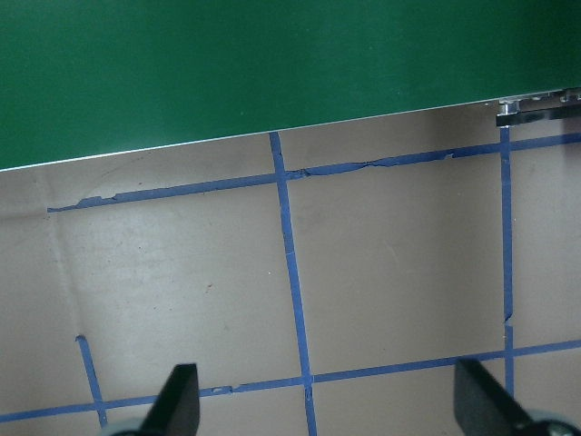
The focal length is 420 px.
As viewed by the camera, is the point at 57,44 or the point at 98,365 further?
the point at 98,365

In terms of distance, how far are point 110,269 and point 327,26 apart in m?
0.333

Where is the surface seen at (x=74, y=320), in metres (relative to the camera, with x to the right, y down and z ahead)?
(-0.244, 0.115, 0.473)

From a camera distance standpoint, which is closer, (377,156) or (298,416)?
(377,156)

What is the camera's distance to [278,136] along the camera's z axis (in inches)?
17.18

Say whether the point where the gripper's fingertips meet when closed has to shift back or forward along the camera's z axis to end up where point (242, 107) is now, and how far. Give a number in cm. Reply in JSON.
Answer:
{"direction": "forward", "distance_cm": 19.8}

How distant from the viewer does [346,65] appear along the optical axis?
13.91 inches

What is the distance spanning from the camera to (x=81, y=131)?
35.8 centimetres

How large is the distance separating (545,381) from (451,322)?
14.2cm

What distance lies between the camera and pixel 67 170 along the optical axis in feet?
1.440

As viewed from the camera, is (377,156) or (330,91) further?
(377,156)

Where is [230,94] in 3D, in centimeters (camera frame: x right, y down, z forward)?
(-5.2, -10.4, 35.6)

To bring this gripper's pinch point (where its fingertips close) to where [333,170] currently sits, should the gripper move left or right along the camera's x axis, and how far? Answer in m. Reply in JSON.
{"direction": "right", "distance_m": 0.032}

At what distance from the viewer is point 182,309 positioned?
0.473m

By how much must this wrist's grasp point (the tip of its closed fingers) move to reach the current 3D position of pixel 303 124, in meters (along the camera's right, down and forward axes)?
(-0.002, -0.138, 0.202)

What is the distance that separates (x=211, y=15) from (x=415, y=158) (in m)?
0.242

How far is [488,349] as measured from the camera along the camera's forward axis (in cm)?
49.1

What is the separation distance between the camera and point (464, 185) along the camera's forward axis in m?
0.451

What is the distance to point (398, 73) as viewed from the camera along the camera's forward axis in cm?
35.5

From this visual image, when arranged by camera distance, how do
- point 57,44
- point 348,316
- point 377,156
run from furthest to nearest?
point 348,316
point 377,156
point 57,44

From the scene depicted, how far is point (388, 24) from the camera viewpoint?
348 mm

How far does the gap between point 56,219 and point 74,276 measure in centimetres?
6.5

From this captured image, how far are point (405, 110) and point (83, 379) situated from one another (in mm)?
456

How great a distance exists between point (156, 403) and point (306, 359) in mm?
391

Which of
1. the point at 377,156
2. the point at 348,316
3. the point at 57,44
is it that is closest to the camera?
the point at 57,44

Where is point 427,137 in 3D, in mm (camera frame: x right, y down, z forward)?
(140, -84, 440)

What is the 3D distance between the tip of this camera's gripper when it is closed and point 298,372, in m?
0.354
